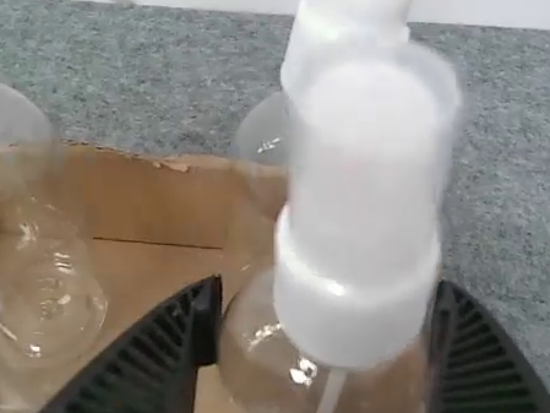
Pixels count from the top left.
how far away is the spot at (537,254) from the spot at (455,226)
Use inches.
1.5

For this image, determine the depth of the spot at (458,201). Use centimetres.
26.5

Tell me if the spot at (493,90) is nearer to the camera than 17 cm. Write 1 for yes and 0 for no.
0

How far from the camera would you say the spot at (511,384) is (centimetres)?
9.0

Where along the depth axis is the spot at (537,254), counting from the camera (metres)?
0.249

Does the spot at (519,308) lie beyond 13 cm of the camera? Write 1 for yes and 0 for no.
1

